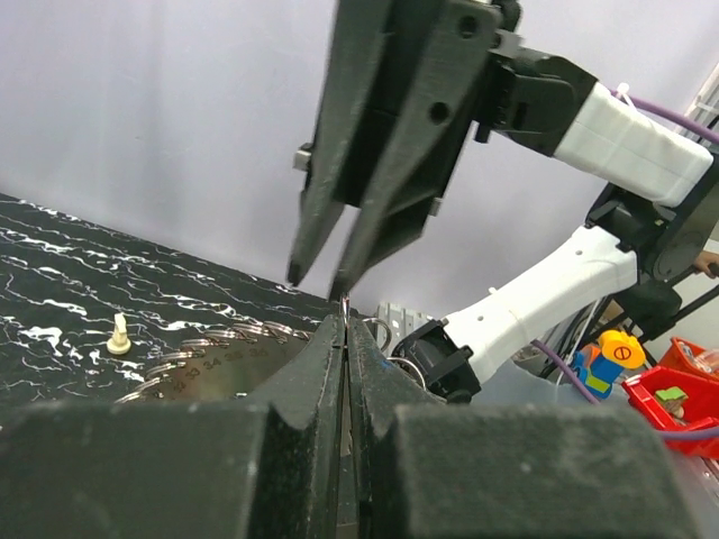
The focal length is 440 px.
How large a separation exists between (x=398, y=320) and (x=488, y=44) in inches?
23.88

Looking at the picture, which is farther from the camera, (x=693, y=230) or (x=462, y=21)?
(x=693, y=230)

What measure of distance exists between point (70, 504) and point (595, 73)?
71.2 cm

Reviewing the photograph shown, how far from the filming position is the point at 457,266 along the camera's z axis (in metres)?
0.726

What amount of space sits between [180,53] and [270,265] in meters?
0.337

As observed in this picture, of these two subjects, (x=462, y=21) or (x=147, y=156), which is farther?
(x=147, y=156)

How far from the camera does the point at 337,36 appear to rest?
17.3cm

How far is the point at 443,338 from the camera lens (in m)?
0.452

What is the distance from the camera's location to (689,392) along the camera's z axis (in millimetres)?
736

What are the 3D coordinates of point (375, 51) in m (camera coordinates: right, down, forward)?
(0.010, -0.087, 0.171)

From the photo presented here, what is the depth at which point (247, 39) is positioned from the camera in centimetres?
58.0

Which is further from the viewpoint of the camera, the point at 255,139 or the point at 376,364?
the point at 255,139

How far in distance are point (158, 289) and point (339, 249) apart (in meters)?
0.280

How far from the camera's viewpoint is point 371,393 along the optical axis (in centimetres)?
8.3

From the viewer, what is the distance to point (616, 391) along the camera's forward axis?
0.770 m

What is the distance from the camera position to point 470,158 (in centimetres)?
64.0

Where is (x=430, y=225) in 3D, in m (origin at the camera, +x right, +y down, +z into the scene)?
(0.125, -0.076, 0.695)
